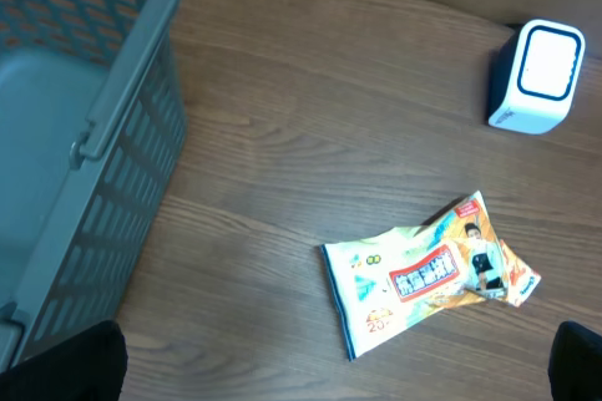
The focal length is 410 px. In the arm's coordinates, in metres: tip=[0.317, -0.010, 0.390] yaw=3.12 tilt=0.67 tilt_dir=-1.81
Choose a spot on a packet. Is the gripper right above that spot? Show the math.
Packet: at (416, 270)
Where the gripper would land: (272, 294)
Offset right in the image ≈ 0.163 m
Offset up in the image ≈ 0.030 m
Image right, in the arm's axes = (cos(yaw), sin(yaw)) = (cos(3.12), sin(3.12)) = (-1.000, 0.022)
Image up, in the arm's axes = (-sin(yaw), cos(yaw)) = (-0.022, -1.000)
Move = offset right * image right + offset up * image up = 0.163 * (-1.000, 0.022) + 0.030 * (-0.022, -1.000) = (-0.164, -0.026) m
New position = tip + move = (0.317, -0.010) + (-0.164, -0.026) = (0.153, -0.036) m
Distance to move = sqrt((-0.164)^2 + (-0.026)^2) = 0.166 m
Lined up (within 0.02 m)? 0.166 >= 0.02, so no
